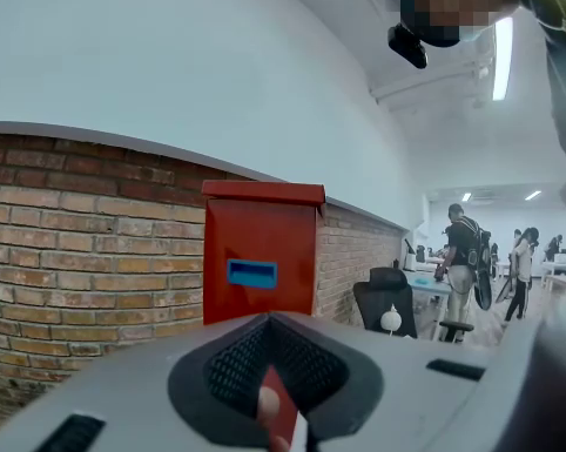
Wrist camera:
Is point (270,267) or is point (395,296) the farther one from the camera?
point (395,296)
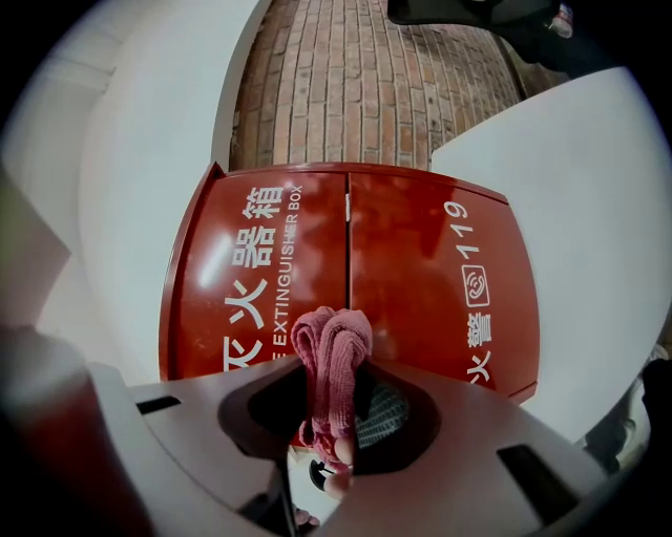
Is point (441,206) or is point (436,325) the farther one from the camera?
point (441,206)
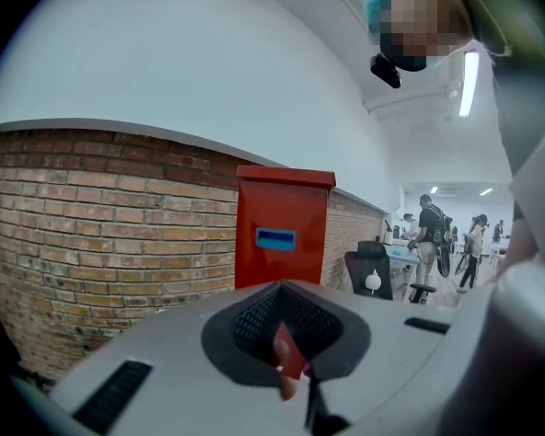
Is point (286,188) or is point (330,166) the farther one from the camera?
point (330,166)
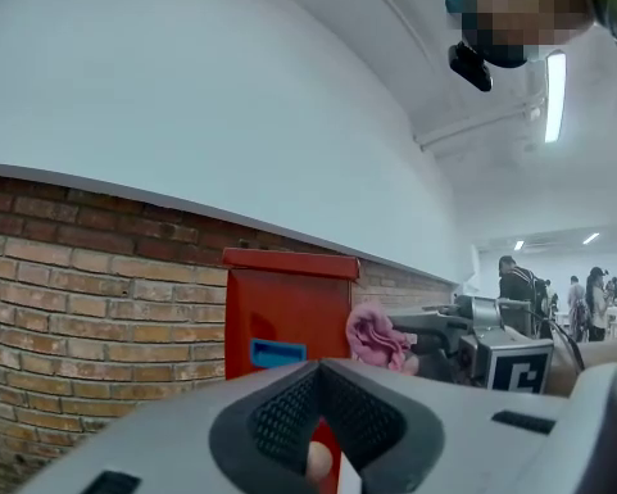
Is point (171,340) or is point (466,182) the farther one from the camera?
point (466,182)
